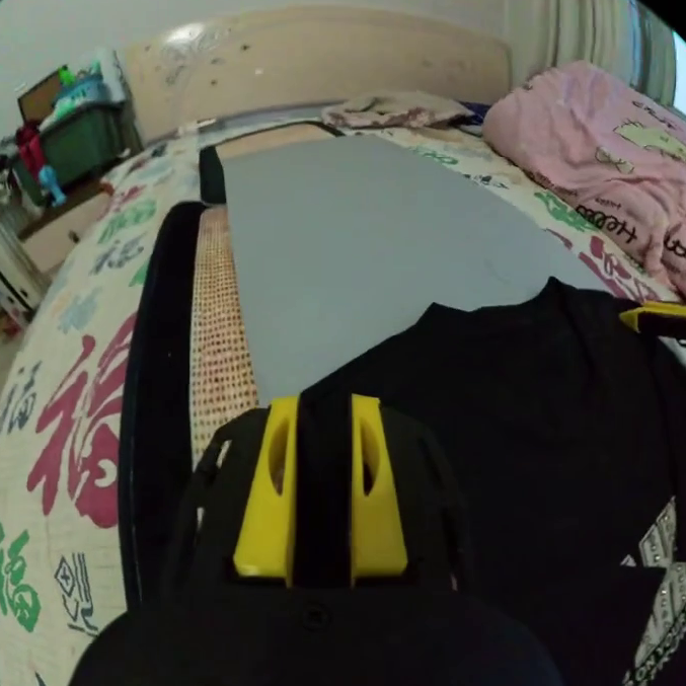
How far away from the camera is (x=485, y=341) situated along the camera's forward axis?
0.32 m

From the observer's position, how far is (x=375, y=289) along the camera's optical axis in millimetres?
387

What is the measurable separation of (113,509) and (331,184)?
74.6cm

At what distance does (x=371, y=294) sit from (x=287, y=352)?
0.14m

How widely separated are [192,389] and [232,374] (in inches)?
1.93

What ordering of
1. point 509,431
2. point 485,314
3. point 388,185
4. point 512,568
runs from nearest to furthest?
point 512,568 < point 509,431 < point 485,314 < point 388,185

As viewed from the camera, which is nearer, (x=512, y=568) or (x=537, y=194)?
(x=512, y=568)

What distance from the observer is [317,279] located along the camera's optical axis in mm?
402

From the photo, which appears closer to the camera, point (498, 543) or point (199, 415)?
point (498, 543)

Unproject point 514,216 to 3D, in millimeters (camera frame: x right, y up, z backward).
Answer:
(407, 316, -592)

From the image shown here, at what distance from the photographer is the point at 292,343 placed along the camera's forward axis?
326 millimetres

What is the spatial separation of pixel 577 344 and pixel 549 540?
0.872 ft

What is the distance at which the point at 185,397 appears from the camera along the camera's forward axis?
0.28 metres

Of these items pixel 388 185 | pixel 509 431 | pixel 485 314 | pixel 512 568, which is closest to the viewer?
pixel 512 568

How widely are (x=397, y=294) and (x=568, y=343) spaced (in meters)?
0.25

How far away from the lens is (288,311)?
0.36 m

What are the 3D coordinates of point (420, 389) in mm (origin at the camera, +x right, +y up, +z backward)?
(77, -45, -277)

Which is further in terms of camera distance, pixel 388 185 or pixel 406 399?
pixel 388 185

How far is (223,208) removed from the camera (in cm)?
60.8

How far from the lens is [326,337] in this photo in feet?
1.08

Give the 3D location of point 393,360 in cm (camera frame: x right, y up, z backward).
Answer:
(5.4, -1.7, -30.0)

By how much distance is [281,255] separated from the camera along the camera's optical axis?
1.462 ft

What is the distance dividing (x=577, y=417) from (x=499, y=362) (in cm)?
11.7
